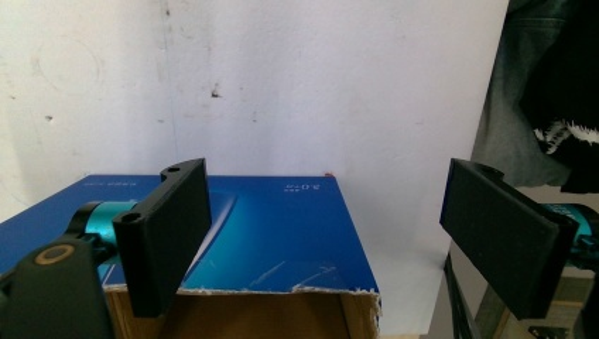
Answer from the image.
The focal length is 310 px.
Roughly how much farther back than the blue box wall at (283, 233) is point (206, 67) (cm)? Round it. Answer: 6
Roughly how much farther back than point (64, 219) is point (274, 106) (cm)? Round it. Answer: 7
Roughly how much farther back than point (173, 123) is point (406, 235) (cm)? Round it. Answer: 6
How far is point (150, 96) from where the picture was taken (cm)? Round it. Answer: 28
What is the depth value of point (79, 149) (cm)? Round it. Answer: 29
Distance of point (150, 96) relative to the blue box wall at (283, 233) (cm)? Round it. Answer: 18
